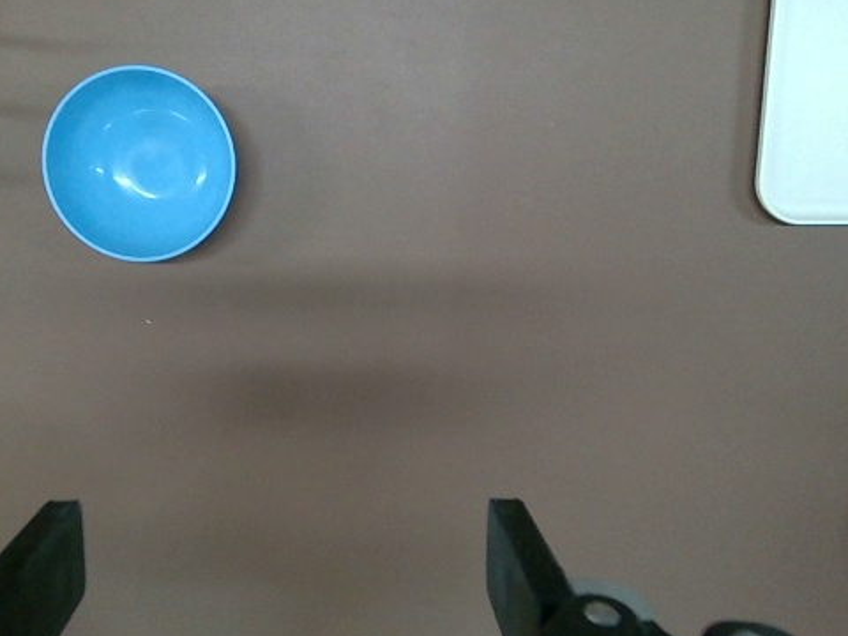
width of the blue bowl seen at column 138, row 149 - 132 millimeters
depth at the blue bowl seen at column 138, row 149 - 509 millimeters
